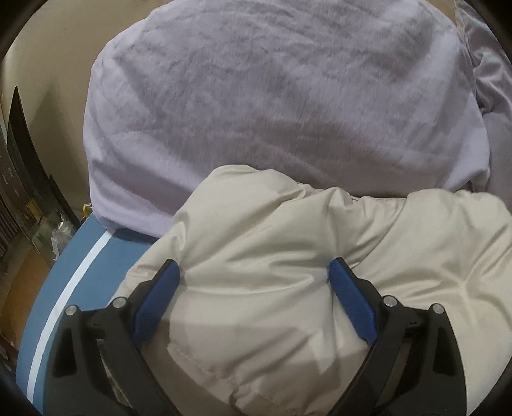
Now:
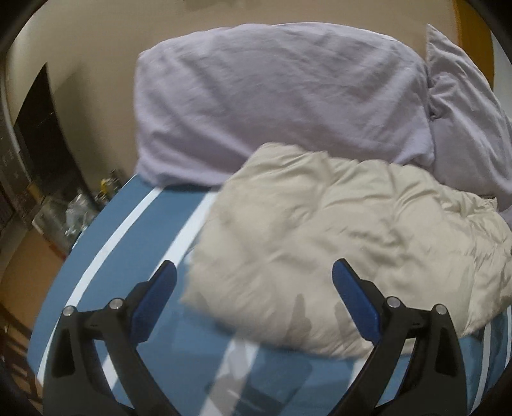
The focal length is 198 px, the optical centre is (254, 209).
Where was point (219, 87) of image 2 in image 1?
[148, 83]
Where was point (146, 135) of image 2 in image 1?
[90, 163]
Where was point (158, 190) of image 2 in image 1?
[109, 235]
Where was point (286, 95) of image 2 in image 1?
[253, 74]
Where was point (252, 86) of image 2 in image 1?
[193, 70]
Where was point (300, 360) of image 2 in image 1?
out of view
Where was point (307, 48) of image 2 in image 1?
out of view
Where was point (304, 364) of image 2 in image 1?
out of view
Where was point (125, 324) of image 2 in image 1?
on the gripper
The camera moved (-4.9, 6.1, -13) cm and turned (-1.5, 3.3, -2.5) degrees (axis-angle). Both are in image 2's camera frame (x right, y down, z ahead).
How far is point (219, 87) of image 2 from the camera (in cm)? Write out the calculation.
In image 1: (148, 83)
Lens distortion: too large to triangulate
Estimated depth ≈ 26.2 cm
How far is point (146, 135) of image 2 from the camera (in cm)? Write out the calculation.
In image 1: (90, 163)
Lens distortion: too large to triangulate
Estimated depth ≈ 33.7 cm
